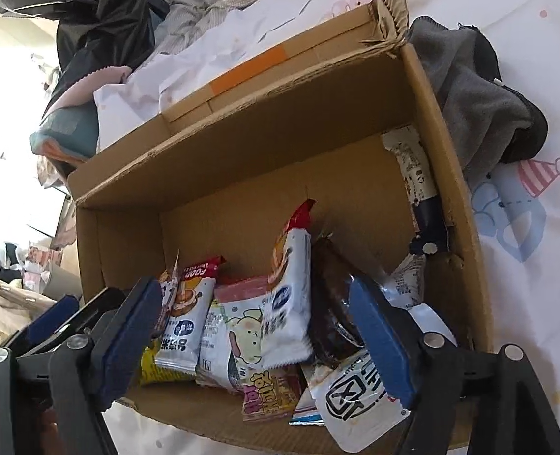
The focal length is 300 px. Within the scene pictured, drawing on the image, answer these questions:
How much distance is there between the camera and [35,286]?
1577 mm

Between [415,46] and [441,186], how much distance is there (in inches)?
5.78

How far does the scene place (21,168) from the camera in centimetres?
192.9

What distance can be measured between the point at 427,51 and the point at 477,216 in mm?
140

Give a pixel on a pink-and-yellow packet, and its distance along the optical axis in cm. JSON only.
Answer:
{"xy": [267, 395], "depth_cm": 16.6}

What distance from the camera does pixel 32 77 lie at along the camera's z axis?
2.04m

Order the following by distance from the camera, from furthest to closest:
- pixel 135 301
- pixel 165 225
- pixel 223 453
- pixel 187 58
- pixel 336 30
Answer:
1. pixel 187 58
2. pixel 165 225
3. pixel 336 30
4. pixel 223 453
5. pixel 135 301

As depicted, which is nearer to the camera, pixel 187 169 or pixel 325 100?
pixel 325 100

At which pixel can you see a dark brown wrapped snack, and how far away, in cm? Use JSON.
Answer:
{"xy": [334, 307], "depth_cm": 16.1}

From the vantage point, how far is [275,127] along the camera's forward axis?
0.17 m

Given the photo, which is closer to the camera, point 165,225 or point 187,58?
point 165,225

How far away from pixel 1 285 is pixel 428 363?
1.65 metres

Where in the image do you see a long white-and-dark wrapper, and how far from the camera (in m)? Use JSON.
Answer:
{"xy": [417, 188], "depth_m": 0.183}

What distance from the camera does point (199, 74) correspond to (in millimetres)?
487

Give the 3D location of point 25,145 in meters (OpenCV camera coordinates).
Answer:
(-2.335, -0.702, 1.986)

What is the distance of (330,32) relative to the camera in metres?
0.25

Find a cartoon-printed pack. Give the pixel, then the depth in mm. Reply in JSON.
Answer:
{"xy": [235, 331], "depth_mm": 182}

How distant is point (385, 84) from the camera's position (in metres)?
0.14

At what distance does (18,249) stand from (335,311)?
2.50 metres

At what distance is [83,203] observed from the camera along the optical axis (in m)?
0.23

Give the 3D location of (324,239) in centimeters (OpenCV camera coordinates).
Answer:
(2.9, 0.8, 19.8)
